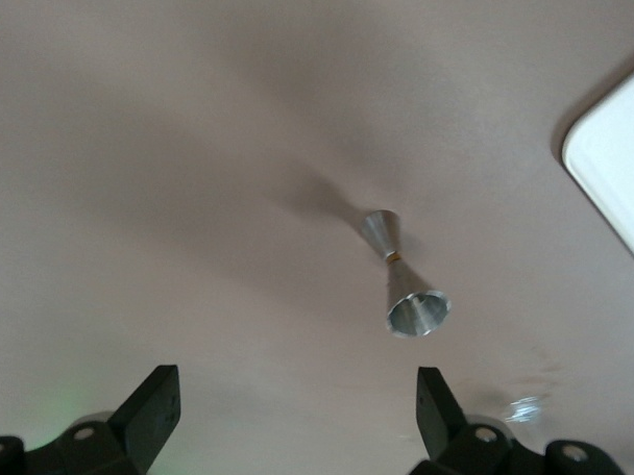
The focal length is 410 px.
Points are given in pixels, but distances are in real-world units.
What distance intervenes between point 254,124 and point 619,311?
524 millimetres

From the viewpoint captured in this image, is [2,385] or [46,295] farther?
[2,385]

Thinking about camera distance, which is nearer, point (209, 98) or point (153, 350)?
point (209, 98)

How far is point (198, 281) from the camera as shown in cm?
40.3

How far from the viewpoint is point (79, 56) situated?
0.896 ft

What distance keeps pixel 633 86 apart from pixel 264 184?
321 millimetres

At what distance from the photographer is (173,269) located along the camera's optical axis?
39.0 centimetres

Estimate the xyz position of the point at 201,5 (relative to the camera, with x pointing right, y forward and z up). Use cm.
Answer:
(-7.5, 26.4, 15.2)

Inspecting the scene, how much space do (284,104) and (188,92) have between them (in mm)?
70

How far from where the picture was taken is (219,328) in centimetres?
44.6

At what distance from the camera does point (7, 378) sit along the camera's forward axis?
1.485 feet

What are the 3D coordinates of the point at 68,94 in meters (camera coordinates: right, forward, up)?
(-0.176, 0.286, 0.101)

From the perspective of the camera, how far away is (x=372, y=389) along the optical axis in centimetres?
55.5

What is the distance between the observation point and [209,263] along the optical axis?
0.390 metres

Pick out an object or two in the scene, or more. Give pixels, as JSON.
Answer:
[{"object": "jigger", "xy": [406, 282]}]

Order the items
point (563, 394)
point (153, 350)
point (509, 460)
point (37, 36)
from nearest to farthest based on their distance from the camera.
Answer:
point (509, 460)
point (37, 36)
point (153, 350)
point (563, 394)

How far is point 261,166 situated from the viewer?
0.336 metres

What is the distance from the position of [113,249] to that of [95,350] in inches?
5.79
